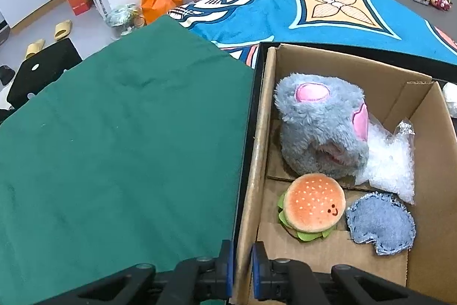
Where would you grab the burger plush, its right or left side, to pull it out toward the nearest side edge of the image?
right

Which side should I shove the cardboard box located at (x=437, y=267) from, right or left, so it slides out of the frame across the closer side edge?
left

